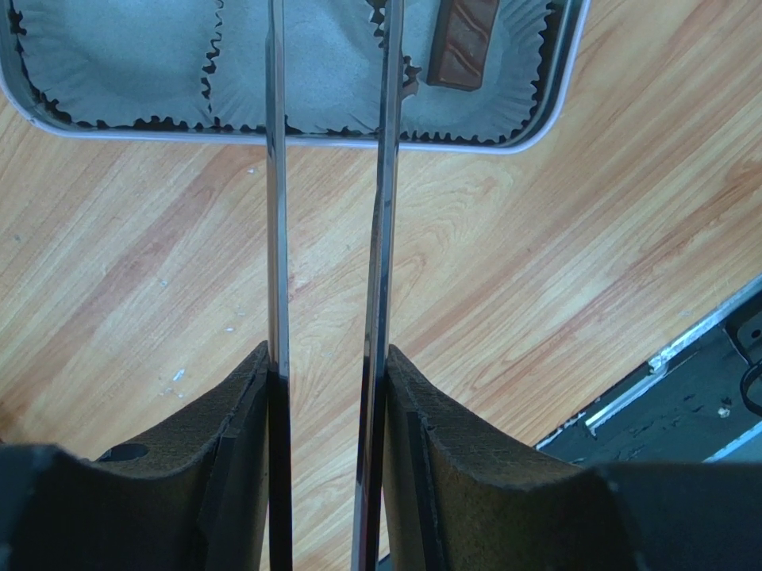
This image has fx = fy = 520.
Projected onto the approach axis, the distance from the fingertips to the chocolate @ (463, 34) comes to 12.0 cm.
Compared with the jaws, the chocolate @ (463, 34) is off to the right.
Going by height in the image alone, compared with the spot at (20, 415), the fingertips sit higher.
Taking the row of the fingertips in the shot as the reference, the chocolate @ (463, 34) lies above it.
